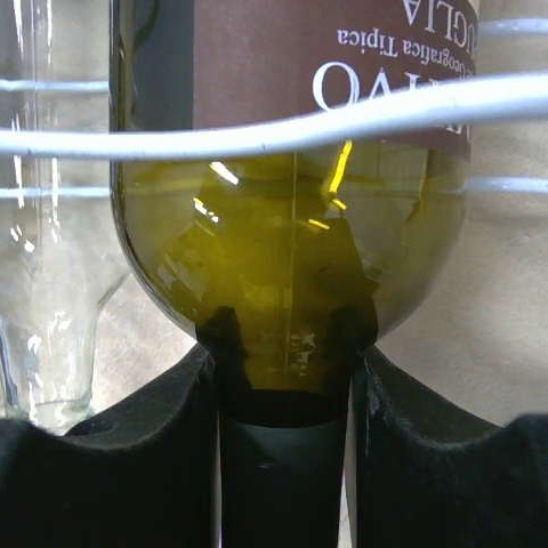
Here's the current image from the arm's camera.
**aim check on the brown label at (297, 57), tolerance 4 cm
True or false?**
false

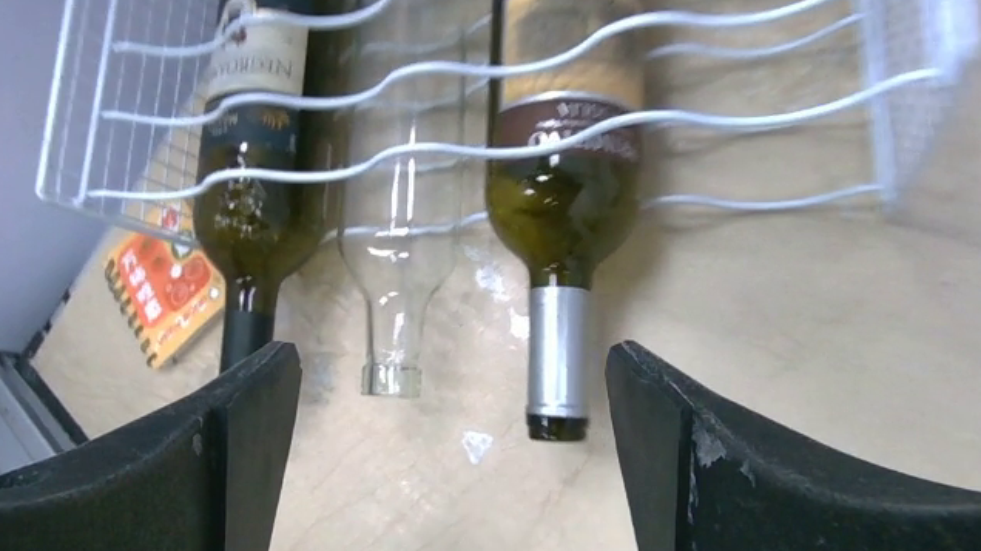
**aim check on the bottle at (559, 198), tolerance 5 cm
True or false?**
false

